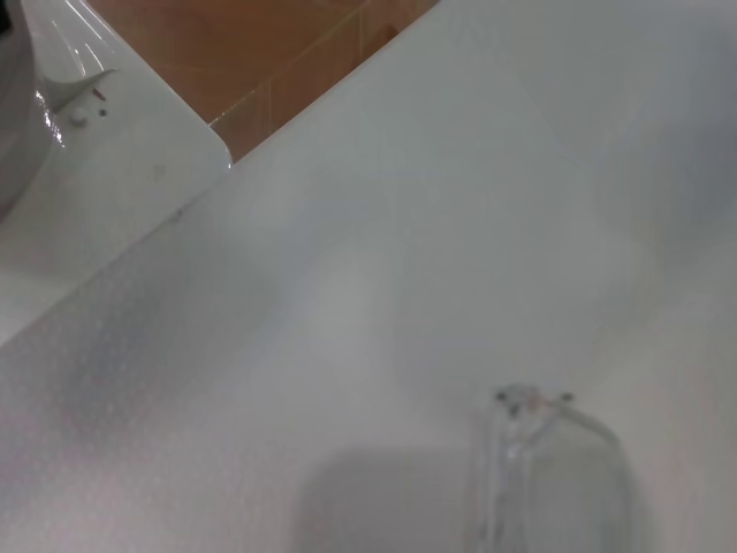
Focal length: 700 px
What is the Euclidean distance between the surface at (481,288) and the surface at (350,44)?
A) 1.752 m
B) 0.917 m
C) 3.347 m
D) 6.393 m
B) 0.917 m
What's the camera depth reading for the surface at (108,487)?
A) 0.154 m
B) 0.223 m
A) 0.154 m
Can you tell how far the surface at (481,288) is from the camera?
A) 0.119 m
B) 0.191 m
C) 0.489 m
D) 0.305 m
B) 0.191 m
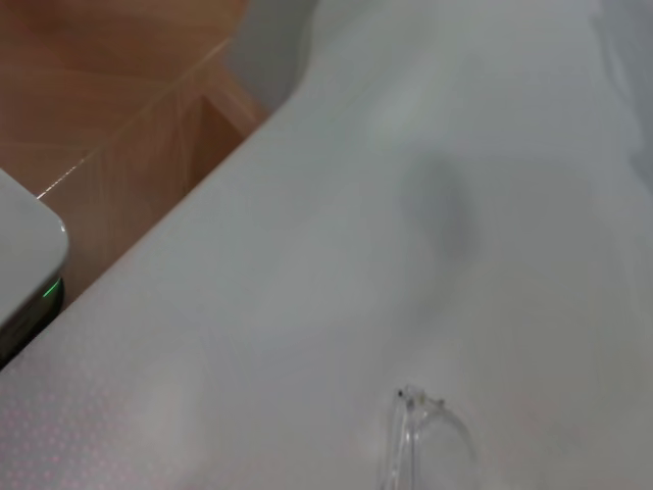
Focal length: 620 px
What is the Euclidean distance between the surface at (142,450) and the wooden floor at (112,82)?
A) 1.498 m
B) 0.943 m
B) 0.943 m
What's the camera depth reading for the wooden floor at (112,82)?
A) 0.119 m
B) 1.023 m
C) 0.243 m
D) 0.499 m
B) 1.023 m
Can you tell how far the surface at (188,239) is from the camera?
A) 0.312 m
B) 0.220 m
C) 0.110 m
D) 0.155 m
B) 0.220 m
